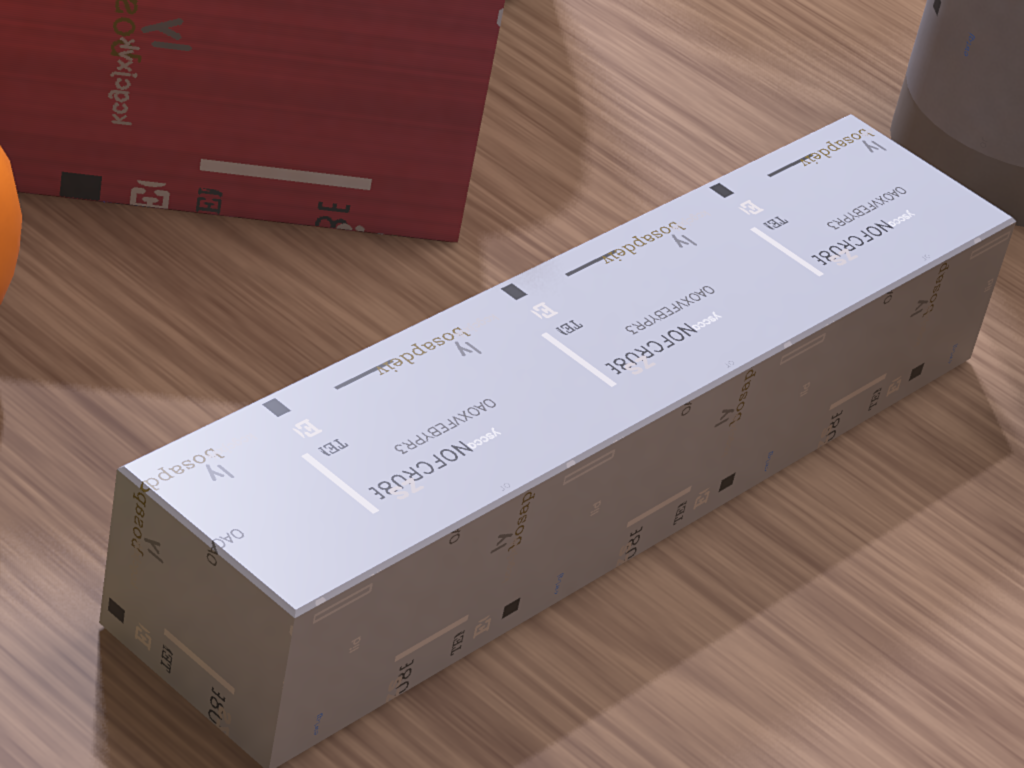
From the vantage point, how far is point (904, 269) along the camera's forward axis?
0.58m

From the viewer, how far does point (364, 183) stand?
0.61 m

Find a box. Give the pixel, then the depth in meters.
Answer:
(539,434), 0.523 meters

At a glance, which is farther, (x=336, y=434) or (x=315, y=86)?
(x=315, y=86)

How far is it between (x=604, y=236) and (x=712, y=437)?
46 millimetres

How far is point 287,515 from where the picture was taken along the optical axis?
0.49 meters

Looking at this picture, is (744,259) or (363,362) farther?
(744,259)

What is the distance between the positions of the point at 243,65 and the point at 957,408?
0.517ft

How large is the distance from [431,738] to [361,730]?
0.01m

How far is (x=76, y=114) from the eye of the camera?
0.60m

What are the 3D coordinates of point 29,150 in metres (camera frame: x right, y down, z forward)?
(-0.096, -0.046, 0.606)

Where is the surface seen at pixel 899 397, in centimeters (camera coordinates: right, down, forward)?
(7.7, 0.3, 60.7)

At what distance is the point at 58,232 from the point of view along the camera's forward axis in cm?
60.5

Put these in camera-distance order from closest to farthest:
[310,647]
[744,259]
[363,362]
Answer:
1. [310,647]
2. [363,362]
3. [744,259]

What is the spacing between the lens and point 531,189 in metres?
0.65

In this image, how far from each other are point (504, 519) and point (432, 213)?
123 millimetres

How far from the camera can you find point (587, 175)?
2.140ft

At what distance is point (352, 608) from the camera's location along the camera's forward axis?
49.0 cm
